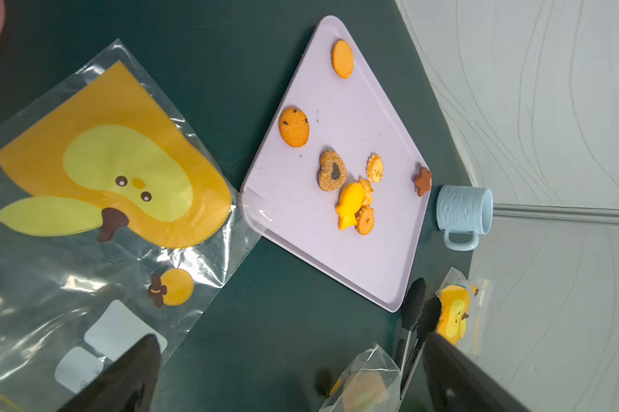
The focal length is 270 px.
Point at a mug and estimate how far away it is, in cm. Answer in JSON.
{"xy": [466, 204], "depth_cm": 54.9}
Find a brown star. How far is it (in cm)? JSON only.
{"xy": [423, 178], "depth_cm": 50.0}
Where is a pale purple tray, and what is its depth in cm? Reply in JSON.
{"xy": [354, 121], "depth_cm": 37.5}
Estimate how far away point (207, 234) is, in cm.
23.0
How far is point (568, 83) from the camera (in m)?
0.455
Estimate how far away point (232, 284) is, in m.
0.259
